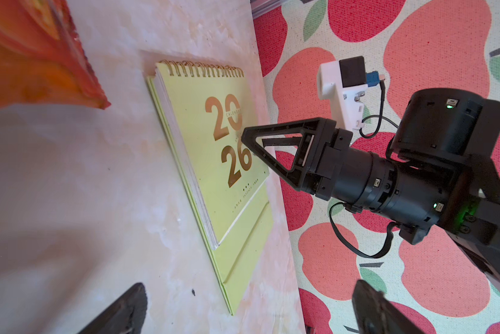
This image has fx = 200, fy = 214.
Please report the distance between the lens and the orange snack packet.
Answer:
6.2 cm.
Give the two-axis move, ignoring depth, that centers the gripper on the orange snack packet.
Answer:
Left: 6.8 cm, up: 9.0 cm.
